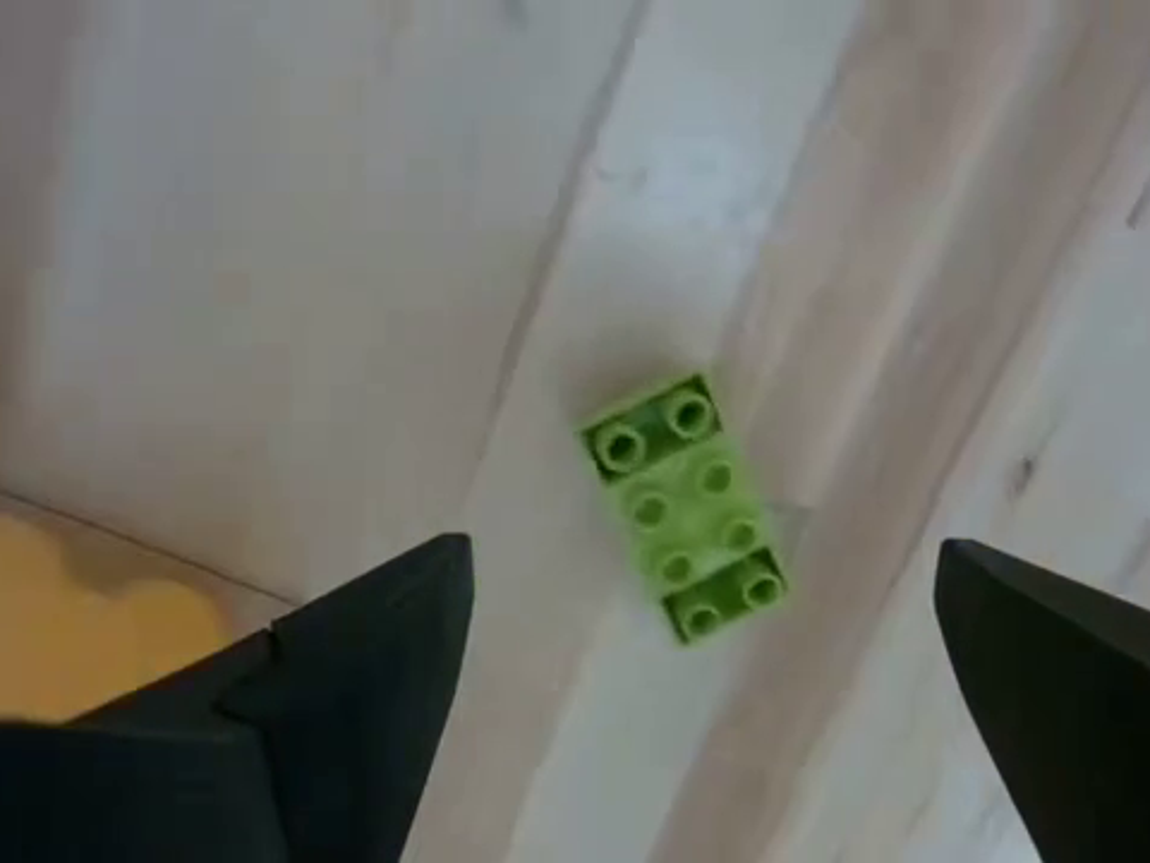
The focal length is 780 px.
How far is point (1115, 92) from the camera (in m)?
0.190
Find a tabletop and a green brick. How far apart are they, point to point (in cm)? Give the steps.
Tabletop: pixel (228, 264), depth ≈ 15.6 cm
Green brick: pixel (686, 509), depth ≈ 17.4 cm
Gap in the image plane ≈ 10.6 cm
Depth gap = 17.4 - 15.6 = 1.8 cm
Distance = sqrt(gap in the image plane^2 + depth gap^2) = sqrt(10.6^2 + 1.8^2) = 10.8 cm
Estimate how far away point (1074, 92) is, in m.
0.187
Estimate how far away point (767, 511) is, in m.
0.204
